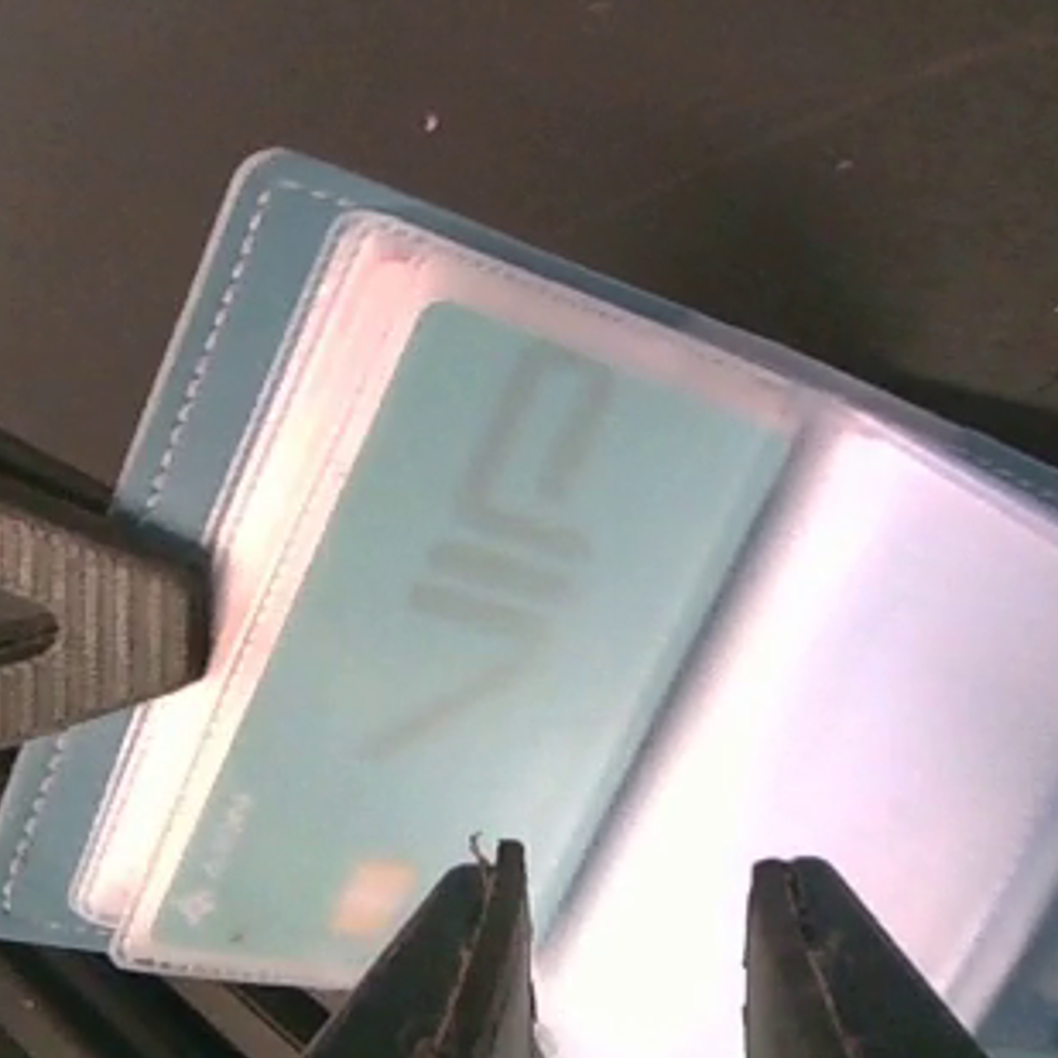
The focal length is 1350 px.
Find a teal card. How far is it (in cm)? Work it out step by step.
Location: (549, 511)
Edges: (316, 981), (614, 364)
Size in the image = sqrt((614 - 316)^2 + (981 - 364)^2) = 685 px
Physical size ≈ 7.9 cm
Distance = focal length * physical size / size in the image = 1350 * 7.9 / 685 = 15.6 cm
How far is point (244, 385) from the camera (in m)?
0.142
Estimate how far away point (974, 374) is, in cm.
17.6
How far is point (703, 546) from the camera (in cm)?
15.7
